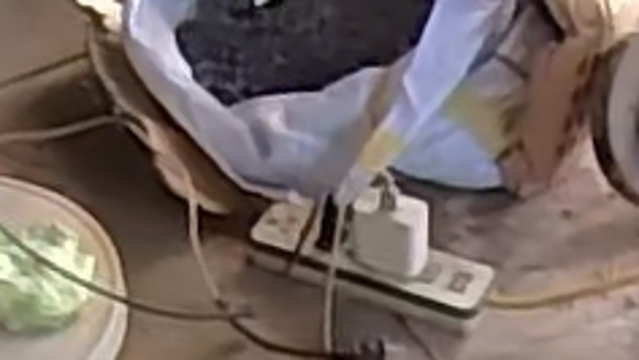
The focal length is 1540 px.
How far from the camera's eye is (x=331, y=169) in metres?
1.291

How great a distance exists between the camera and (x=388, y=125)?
4.155 ft

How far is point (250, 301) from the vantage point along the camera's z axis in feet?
4.030

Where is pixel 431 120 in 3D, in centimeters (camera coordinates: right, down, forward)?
(9.3, -5.0, 128.3)

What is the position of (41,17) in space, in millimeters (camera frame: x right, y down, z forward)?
(-288, -168, 1582)

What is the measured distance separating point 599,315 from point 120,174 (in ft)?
1.361

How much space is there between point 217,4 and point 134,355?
1.466 ft

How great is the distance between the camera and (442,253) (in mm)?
1244

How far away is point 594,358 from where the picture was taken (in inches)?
46.13

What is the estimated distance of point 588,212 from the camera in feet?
4.304

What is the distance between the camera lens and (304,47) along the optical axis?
1461 mm

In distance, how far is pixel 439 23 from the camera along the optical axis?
1276mm

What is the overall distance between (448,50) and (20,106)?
411 mm

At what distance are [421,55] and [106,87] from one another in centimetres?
29.2

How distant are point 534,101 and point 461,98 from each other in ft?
0.199

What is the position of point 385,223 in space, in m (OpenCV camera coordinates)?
(0.052, 0.034, 1.222)

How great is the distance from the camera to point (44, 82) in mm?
1436

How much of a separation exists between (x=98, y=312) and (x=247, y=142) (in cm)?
23.3
